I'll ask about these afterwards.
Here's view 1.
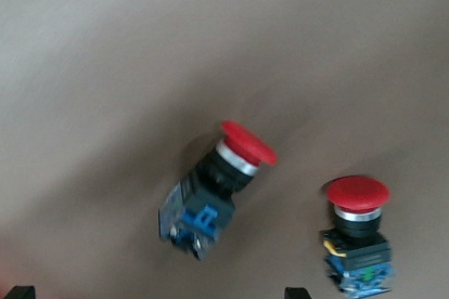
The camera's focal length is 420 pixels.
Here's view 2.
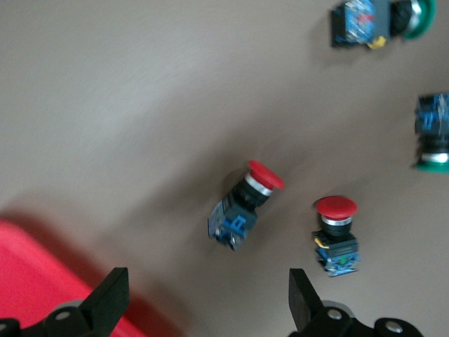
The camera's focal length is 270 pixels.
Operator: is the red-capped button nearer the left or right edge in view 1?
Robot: right
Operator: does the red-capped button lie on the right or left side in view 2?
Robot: right
